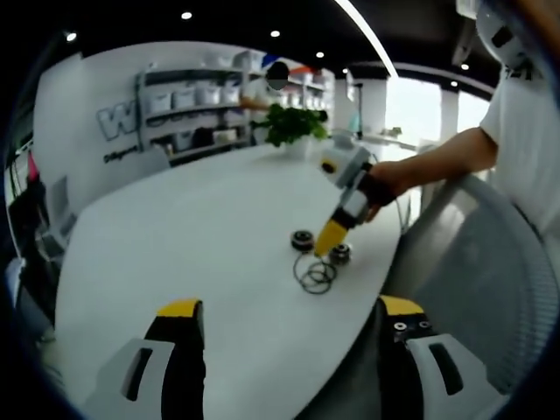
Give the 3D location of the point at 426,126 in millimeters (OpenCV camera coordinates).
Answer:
(3556, -2254, 3308)

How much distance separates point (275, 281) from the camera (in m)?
0.259

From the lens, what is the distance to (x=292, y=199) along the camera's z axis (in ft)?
1.643

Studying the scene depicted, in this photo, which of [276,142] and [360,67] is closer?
[276,142]

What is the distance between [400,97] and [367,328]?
17.827 feet

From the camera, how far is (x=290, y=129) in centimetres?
85.1

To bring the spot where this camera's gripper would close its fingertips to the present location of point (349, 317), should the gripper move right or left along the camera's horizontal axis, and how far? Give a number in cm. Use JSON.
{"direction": "right", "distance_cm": 7.7}

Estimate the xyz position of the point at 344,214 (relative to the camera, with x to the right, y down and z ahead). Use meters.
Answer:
(0.074, -0.001, 0.229)

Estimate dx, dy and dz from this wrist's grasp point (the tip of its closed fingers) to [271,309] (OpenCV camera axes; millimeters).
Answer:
(-21, 61, 101)

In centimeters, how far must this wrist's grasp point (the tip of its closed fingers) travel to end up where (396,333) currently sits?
7.2

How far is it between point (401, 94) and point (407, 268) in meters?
5.328

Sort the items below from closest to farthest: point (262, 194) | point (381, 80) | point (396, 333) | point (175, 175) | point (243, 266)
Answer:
point (396, 333), point (243, 266), point (262, 194), point (175, 175), point (381, 80)

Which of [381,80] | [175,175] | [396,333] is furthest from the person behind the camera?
[381,80]

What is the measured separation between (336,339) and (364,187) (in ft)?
0.638

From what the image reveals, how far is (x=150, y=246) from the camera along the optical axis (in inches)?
12.65

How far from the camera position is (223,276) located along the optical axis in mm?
264

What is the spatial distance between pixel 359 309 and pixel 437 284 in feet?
0.371

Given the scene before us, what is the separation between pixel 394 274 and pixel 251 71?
9.499ft

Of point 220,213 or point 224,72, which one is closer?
point 220,213

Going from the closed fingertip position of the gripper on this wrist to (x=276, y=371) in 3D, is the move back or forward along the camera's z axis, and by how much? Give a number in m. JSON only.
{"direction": "forward", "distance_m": 0.028}

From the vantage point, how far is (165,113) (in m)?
1.494

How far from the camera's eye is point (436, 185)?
0.797 meters

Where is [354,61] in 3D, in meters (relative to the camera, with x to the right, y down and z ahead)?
(1.748, -3.900, 3.276)

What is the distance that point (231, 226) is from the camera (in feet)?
1.287

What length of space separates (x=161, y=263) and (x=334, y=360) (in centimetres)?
31.6

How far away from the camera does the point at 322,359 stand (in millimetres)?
154

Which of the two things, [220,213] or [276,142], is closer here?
[220,213]
